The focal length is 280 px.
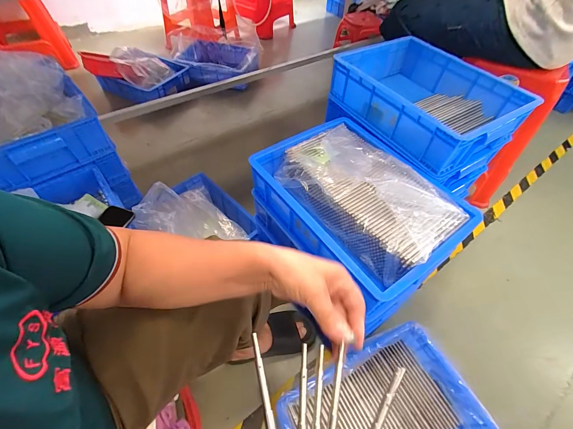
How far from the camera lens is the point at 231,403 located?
0.683 metres

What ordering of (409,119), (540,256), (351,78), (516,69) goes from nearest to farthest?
1. (409,119)
2. (351,78)
3. (516,69)
4. (540,256)

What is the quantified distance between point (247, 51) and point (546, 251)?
1.690 m

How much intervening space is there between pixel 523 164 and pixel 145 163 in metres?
1.678

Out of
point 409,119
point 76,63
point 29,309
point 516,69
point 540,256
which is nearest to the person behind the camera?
point 29,309

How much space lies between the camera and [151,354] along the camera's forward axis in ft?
1.214

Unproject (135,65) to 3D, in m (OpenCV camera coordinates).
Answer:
(-0.710, -0.703, 1.308)

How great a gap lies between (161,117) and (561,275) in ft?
5.547

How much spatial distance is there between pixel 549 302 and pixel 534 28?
80.4 centimetres

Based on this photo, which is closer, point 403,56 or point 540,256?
point 403,56

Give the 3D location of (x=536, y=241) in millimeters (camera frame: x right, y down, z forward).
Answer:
(902, 99, 1003)

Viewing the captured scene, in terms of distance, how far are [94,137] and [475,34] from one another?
42.35 inches

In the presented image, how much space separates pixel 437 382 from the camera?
669 millimetres

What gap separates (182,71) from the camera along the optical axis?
1.423 metres

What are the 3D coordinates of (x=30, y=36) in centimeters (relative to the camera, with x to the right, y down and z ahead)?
(-127.8, -88.9, 139.3)

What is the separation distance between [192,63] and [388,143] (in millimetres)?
1220

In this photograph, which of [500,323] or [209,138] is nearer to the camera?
[500,323]

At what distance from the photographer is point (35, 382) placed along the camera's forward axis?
0.650 feet

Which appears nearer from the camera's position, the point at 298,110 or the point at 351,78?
the point at 351,78

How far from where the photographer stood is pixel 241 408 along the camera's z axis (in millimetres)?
675

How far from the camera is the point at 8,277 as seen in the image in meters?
0.190

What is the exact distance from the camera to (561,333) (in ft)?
2.679

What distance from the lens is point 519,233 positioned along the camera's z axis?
3.358 ft
